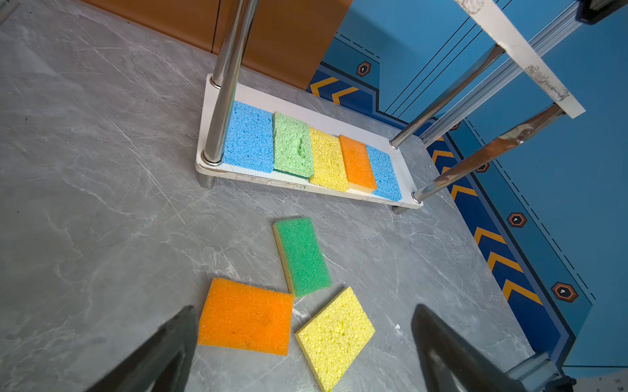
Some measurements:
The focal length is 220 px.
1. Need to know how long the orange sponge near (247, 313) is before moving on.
It's 11.3 cm long.
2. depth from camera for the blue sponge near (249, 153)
The blue sponge near (249, 153) sits about 33.1 cm away.
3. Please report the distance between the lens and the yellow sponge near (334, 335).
Estimated at 32.6 cm.
